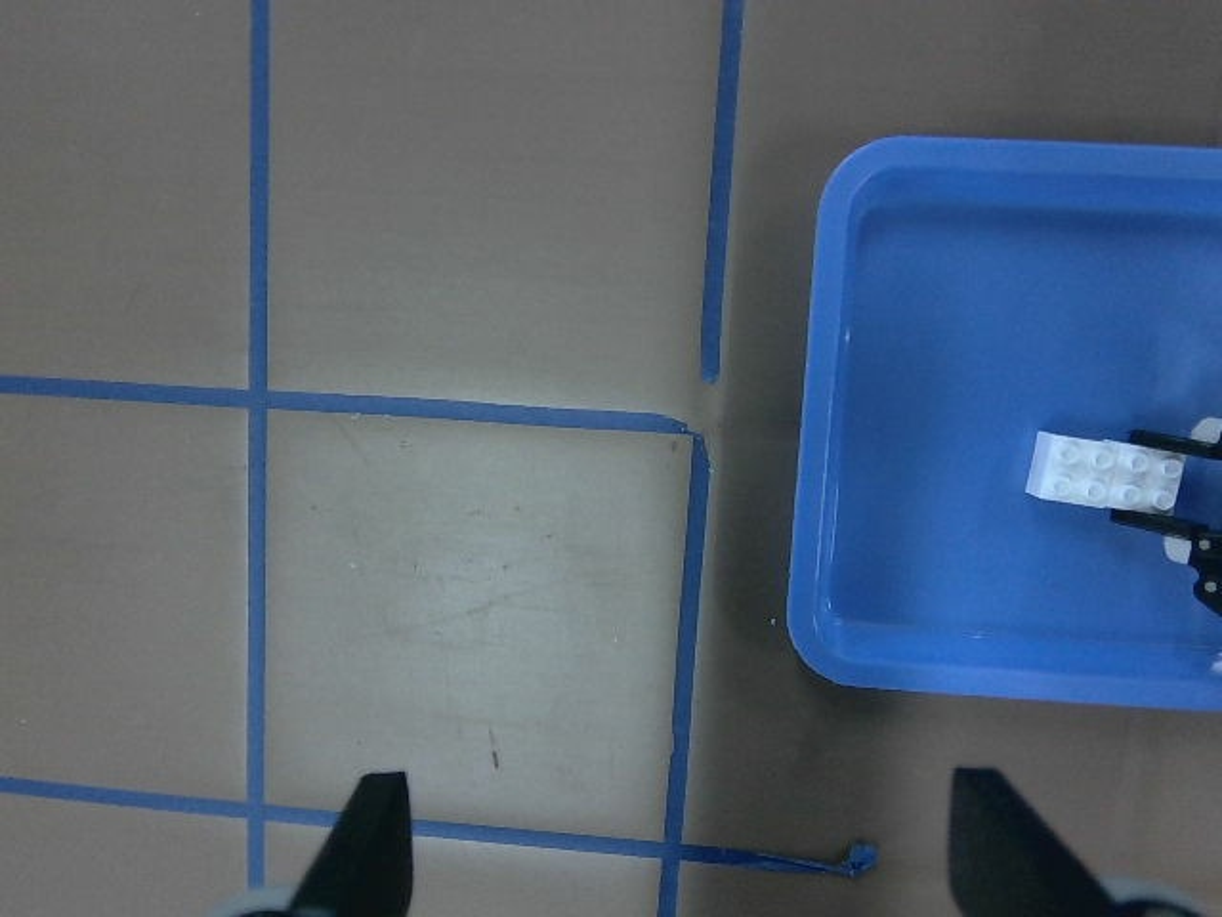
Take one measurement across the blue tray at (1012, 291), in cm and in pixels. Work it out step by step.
Real span ≈ 26.5 cm
Edges: (1003, 695), (1029, 142)
Apparent span = √((1029 - 1003)² + (695 - 142)²) = 554 px
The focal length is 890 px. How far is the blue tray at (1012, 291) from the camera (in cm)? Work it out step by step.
Depth = focal length · real span / apparent span = 890 · 26.5 / 554 = 42.6 cm
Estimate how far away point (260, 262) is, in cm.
47.1
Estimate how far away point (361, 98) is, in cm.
45.6
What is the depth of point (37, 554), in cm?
50.2
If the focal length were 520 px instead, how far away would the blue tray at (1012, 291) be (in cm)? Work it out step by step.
Depth = focal length · real span / apparent span = 520 · 26.5 / 554 = 24.9 cm
